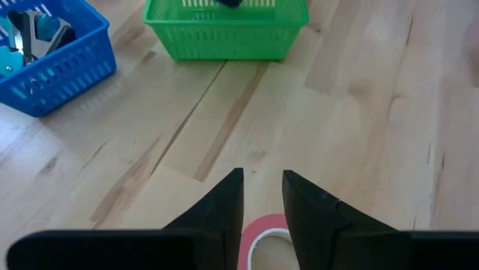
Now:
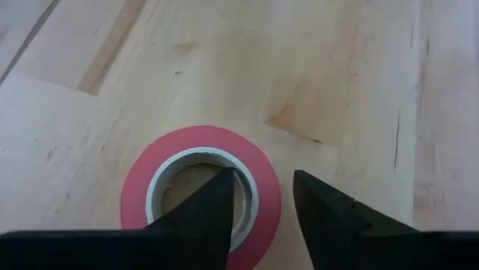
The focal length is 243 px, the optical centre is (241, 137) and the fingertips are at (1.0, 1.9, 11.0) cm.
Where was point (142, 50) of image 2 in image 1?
[233, 155]
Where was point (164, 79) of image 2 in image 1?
[245, 175]
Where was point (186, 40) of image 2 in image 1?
[260, 149]
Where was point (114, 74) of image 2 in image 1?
[215, 169]
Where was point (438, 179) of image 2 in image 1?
out of view
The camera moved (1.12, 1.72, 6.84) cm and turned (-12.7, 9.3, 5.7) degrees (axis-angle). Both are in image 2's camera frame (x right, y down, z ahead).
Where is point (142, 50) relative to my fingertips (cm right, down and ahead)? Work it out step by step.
In image 1: (233, 155)
Lens distortion: small
Corrected for the turn = (233, 155) rotated by (12.7, -9.3, -5.7) degrees = (192, 103)
Shift in y = 103 - 50 = 53 px
Pixels from centre = 103 - 137 = -34 px
Depth = (focal length · move down - pixels from centre · move ahead) / shift = (243 · 1.72 - (-34) · 6.84) / 53 = (417.96 - (-232.56)) / 53 = 650.52 / 53 = 12.3 cm
Right of the camera = (x - centre x) · depth / focal length = (142 - 241) · 12.3 / 243 = -5.0 cm
Down from the camera = (y - centre y) · depth / focal length = (50 - 137) · 12.3 / 243 = -4.4 cm
Offset = (right, down, depth) - fingertips = (-5.0, -4.4, 12.3) - (1.0, 1.9, 11.0) = (-6.0, -6.3, 1.3) cm
Would closing now pinch that exact spot? no
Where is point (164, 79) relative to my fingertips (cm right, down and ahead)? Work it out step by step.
In image 1: (245, 175)
Lens distortion: small
Corrected for the turn = (245, 175) rotated by (12.7, -9.3, -5.7) degrees = (206, 122)
Shift in y = 122 - 79 = 43 px
Pixels from centre = 122 - 137 = -15 px
Depth = (focal length · move down - pixels from centre · move ahead) / shift = (243 · 1.72 - (-15) · 6.84) / 43 = (417.96 - (-102.6)) / 43 = 520.56 / 43 = 12.1 cm
Right of the camera = (x - centre x) · depth / focal length = (164 - 241) · 12.1 / 243 = -3.8 cm
Down from the camera = (y - centre y) · depth / focal length = (79 - 137) · 12.1 / 243 = -2.9 cm
Offset = (right, down, depth) - fingertips = (-3.8, -2.9, 12.1) - (1.0, 1.9, 11.0) = (-4.8, -4.8, 1.1) cm
Would closing now pinch that exact spot? no
